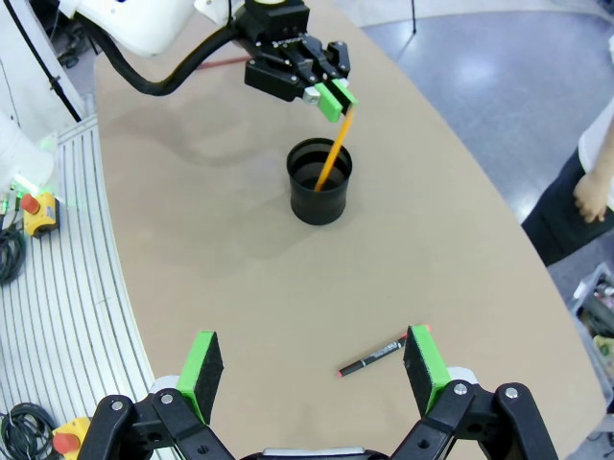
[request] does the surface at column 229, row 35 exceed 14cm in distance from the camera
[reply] yes
